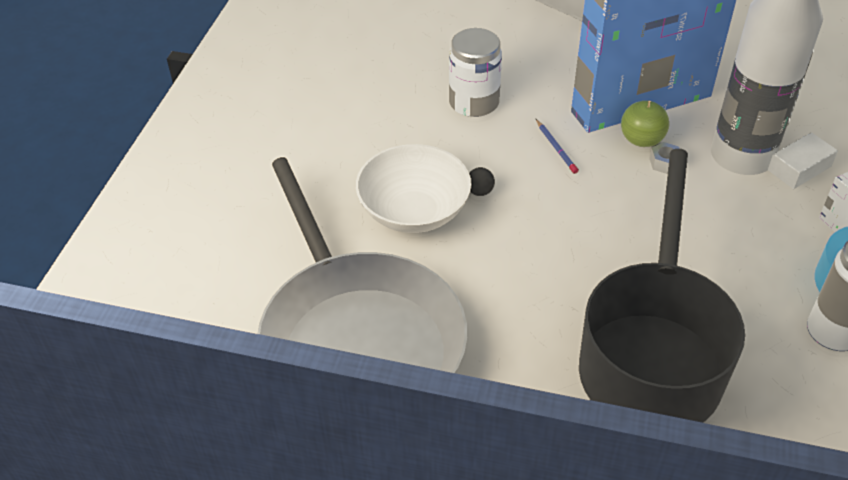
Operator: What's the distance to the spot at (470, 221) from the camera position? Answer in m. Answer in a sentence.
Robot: Measured from the camera, the spot at (470, 221) is 1.28 metres away.
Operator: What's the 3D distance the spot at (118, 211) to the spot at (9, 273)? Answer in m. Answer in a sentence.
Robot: The actual distance between the spot at (118, 211) and the spot at (9, 273) is close to 1.33 metres.
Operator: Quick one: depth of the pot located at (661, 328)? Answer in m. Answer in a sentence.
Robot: Along the camera's viewing axis, the pot located at (661, 328) is 1.16 metres out.
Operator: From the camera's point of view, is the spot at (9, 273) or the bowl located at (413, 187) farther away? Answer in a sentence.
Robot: Of the two, the bowl located at (413, 187) and the spot at (9, 273), the farther is the spot at (9, 273).
